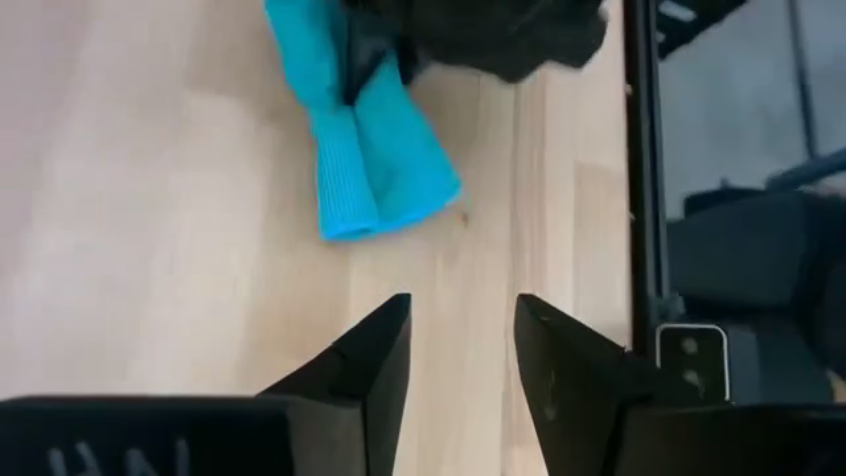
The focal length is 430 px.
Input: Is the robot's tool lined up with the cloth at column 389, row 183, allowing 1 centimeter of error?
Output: no
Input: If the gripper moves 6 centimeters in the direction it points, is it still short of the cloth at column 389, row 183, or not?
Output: yes
